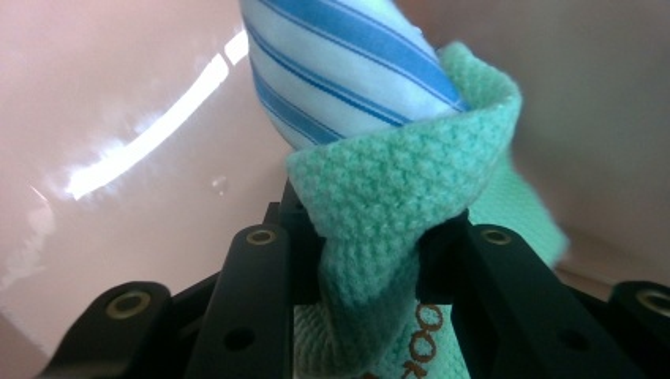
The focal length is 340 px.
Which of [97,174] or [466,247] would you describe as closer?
[466,247]

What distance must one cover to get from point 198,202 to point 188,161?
0.016m

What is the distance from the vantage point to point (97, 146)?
0.400ft

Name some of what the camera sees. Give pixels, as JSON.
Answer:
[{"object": "green knitted cloth", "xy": [403, 190]}, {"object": "blue-striped cloth", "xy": [340, 63]}]

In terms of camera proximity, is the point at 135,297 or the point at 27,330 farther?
the point at 27,330

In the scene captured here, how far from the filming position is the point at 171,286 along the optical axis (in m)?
0.127

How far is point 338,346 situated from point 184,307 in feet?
0.116

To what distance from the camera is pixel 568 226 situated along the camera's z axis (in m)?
0.151

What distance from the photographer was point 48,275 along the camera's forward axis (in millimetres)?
123

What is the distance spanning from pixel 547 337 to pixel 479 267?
0.019 metres

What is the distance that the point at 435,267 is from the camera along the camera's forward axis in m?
0.078

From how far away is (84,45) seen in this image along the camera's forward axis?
0.392 feet

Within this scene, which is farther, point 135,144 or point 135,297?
point 135,144

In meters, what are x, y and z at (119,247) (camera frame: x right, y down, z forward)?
(-0.079, 0.021, 0.125)

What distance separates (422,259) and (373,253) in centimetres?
1.3

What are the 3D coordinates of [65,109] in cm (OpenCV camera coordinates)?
(-9.5, -2.8, 12.0)

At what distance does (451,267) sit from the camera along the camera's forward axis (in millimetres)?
80

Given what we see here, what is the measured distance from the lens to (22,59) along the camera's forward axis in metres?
0.118
